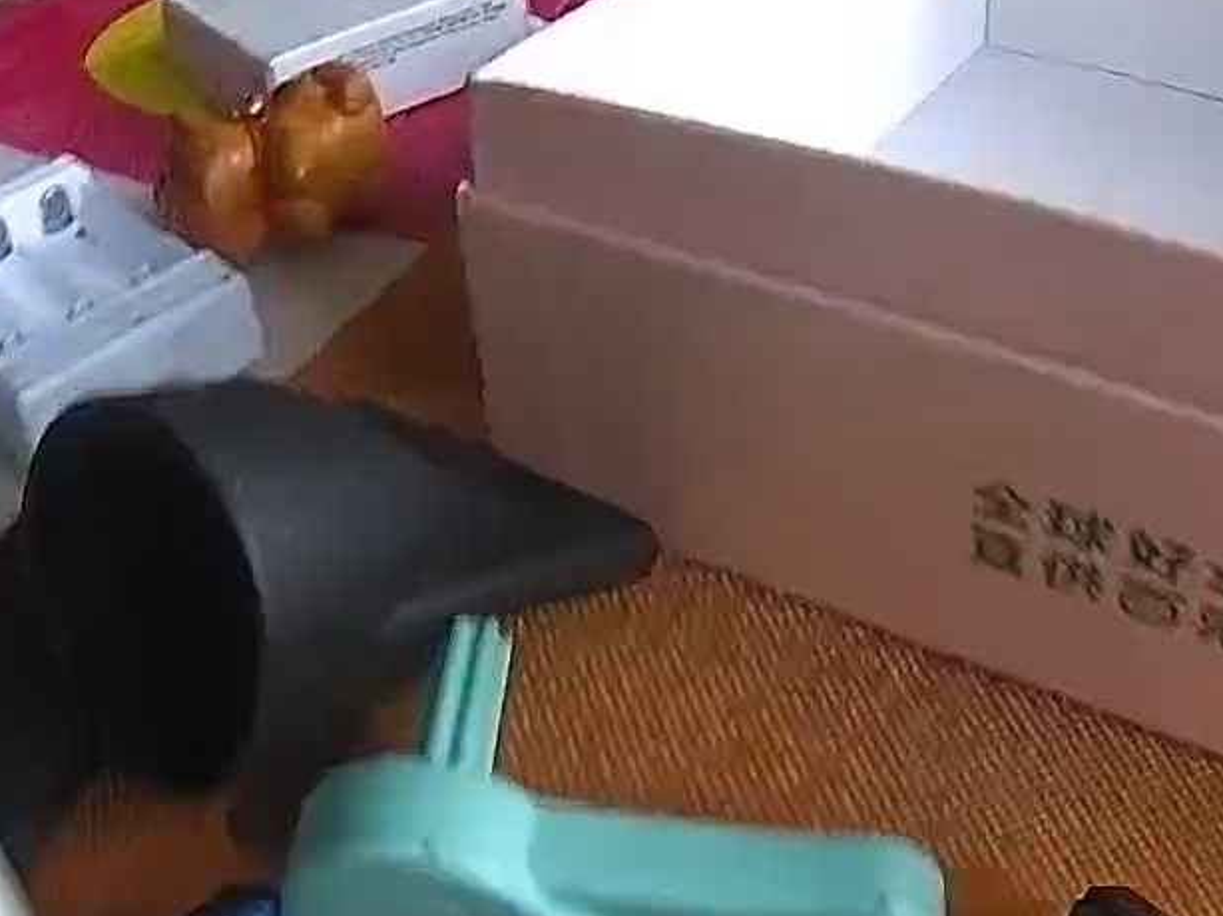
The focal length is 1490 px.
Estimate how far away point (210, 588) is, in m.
0.175
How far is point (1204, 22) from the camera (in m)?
0.304
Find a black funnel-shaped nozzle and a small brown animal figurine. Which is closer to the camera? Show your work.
Black funnel-shaped nozzle: at (347, 536), depth ≈ 16.6 cm
Small brown animal figurine: at (279, 178), depth ≈ 26.5 cm
Comparison: 16.6 < 26.5
Closer to the camera: black funnel-shaped nozzle
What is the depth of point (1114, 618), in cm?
17.5
